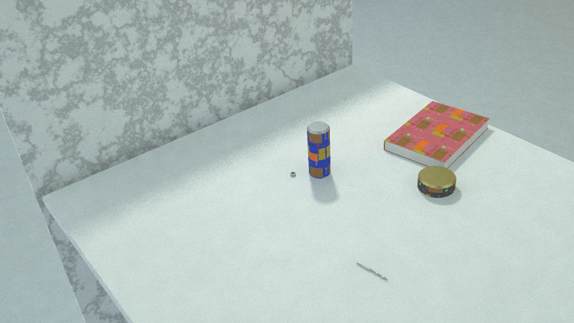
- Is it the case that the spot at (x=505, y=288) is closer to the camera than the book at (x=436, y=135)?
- yes
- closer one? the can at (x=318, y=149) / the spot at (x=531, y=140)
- the can at (x=318, y=149)
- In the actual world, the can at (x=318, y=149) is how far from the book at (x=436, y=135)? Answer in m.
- about 0.33 m
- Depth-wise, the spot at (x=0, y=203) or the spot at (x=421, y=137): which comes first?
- the spot at (x=421, y=137)
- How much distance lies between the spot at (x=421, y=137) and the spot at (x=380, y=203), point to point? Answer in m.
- about 0.25 m
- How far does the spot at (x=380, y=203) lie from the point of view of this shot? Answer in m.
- about 1.30 m
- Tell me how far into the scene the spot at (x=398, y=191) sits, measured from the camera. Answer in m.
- about 1.33 m
